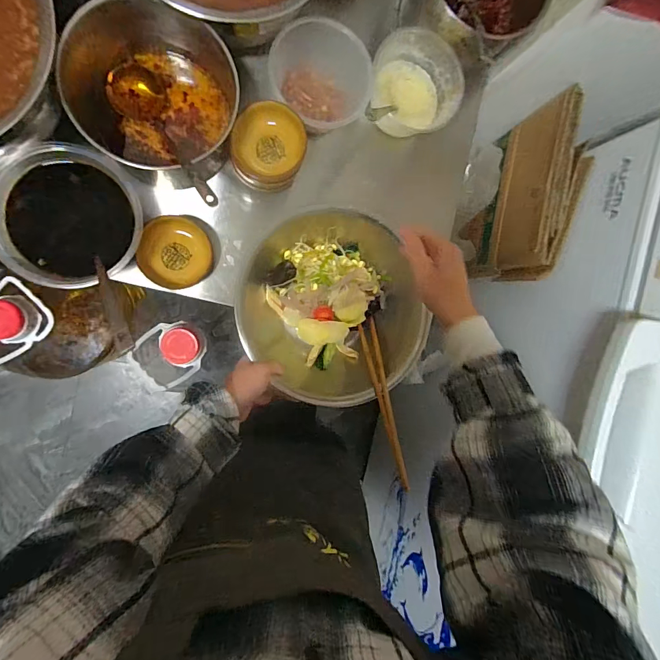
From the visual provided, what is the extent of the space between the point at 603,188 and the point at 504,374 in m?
0.45

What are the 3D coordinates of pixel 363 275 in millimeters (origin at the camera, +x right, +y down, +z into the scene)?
(51, -83, 597)

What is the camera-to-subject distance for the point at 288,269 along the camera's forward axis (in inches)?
22.78

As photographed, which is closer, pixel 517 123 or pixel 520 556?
pixel 520 556

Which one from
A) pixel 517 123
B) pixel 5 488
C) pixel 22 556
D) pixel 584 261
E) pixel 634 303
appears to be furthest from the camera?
pixel 5 488

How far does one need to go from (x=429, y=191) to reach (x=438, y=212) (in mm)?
48

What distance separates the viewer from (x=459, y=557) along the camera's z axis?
0.34 meters

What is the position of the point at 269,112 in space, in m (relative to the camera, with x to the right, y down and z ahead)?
(-0.084, -0.299, 0.534)

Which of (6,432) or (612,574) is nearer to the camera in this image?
(612,574)

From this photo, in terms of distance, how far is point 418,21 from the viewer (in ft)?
1.95

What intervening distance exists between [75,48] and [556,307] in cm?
78.5

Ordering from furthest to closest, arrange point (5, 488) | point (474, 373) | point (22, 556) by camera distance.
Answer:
point (5, 488)
point (474, 373)
point (22, 556)

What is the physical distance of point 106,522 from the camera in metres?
0.33

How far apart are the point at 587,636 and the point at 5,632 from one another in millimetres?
347

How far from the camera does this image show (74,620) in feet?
0.67

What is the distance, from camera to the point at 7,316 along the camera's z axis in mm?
673

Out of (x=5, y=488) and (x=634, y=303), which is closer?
(x=634, y=303)

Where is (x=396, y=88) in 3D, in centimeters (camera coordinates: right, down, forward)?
(11.1, -40.3, 64.7)

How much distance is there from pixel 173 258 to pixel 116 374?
761mm

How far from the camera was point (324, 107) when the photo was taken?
61.0 cm

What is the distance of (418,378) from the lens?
824mm

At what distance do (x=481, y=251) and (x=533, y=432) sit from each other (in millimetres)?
533

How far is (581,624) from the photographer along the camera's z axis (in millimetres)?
267
